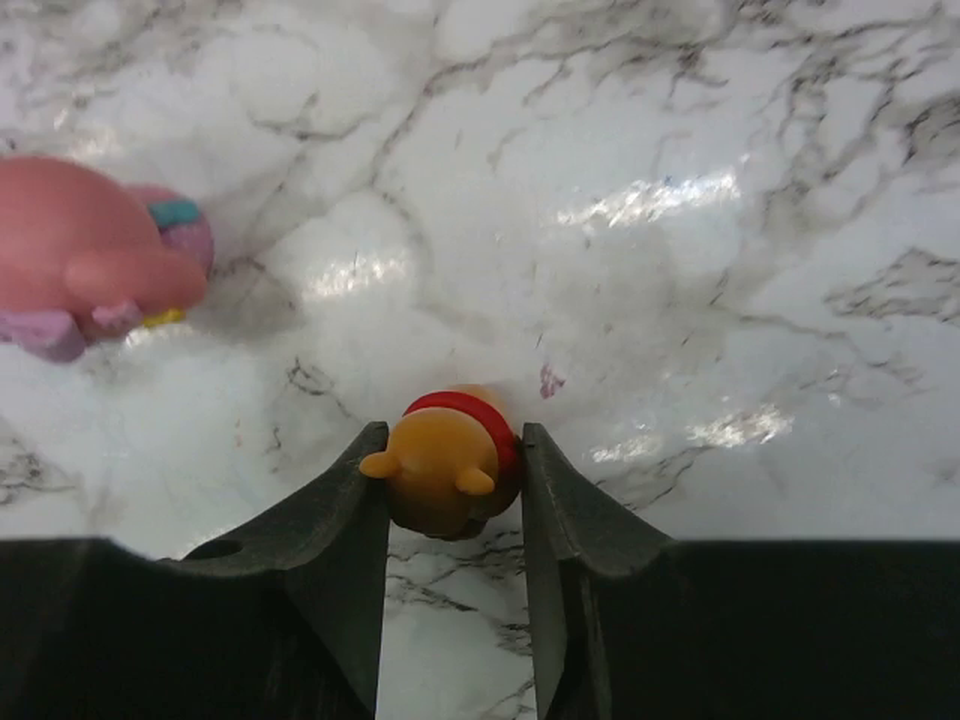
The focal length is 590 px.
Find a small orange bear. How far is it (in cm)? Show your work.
Pixel: (447, 464)
Edges: (406, 413), (493, 515)
Span in pixels = sqrt((493 - 406)**2 + (515 - 413)**2) = 134 px
Actual span ~ 2.9 cm
Depth = focal length * actual span / span in pixels = 590 * 2.9 / 134 = 12.8 cm
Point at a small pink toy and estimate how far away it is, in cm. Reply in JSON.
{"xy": [105, 258], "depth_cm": 11.9}
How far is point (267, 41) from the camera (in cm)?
16.3
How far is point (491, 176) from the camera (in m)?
0.16
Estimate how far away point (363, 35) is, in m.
0.16
